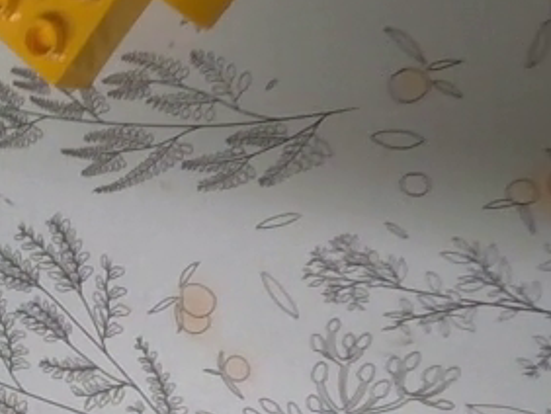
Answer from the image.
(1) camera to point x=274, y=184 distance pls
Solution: 0.191 m.
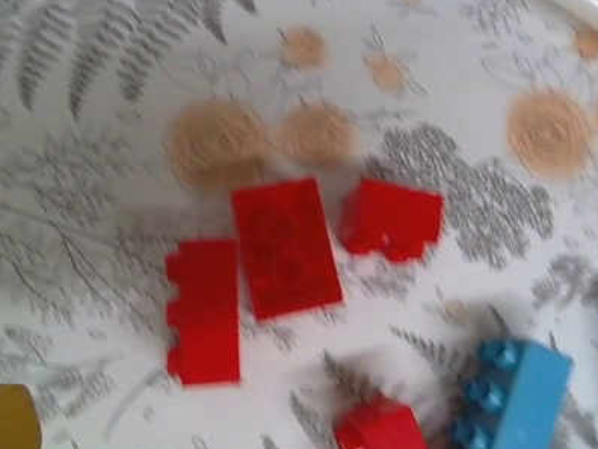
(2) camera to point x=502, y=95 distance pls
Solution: 0.259 m.
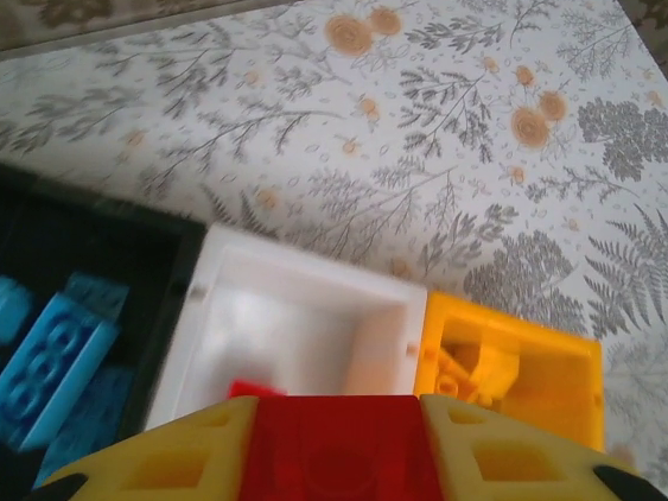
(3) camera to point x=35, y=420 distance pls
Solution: 0.215 m.
